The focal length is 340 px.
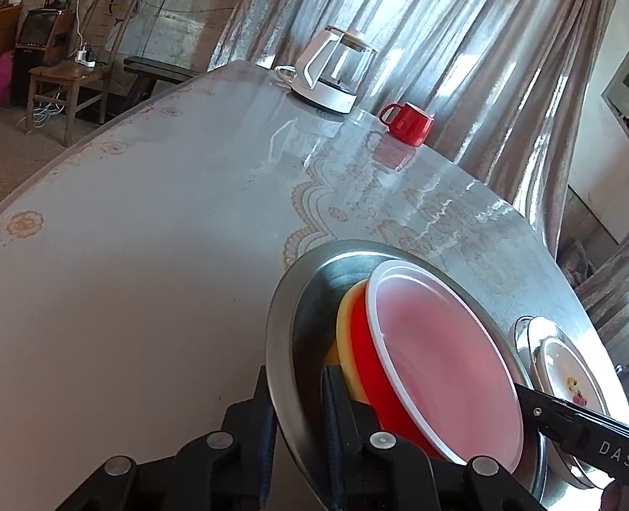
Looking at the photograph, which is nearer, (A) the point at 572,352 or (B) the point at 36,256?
(B) the point at 36,256

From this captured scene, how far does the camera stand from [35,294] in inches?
4.90

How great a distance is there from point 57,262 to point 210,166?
0.167 metres

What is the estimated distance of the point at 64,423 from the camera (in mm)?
94

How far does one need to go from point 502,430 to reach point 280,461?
11.3 cm

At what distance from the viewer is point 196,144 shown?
301 millimetres

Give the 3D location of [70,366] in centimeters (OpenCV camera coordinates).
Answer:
(-10.7, 4.6, 11.3)

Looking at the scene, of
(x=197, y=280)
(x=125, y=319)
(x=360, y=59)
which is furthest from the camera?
(x=360, y=59)

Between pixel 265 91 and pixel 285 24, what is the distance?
4.439ft

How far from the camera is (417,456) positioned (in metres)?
0.067

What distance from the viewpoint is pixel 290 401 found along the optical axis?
97 millimetres

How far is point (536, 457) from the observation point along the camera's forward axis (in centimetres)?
12.5

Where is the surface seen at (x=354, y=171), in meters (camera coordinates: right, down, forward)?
(0.052, -0.110, 0.429)

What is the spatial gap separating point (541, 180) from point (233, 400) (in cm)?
218.8

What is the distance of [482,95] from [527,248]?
134.9 cm

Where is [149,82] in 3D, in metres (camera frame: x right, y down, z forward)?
(-0.870, -0.961, 1.485)

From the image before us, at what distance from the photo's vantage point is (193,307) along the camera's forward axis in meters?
0.169

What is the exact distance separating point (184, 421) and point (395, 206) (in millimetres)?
349

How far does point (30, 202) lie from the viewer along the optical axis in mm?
160

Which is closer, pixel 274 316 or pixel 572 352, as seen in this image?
pixel 274 316

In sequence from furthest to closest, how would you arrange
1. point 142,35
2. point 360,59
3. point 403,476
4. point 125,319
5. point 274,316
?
1. point 142,35
2. point 360,59
3. point 125,319
4. point 274,316
5. point 403,476

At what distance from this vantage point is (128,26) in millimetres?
1454

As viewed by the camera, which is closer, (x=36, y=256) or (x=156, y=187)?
(x=36, y=256)
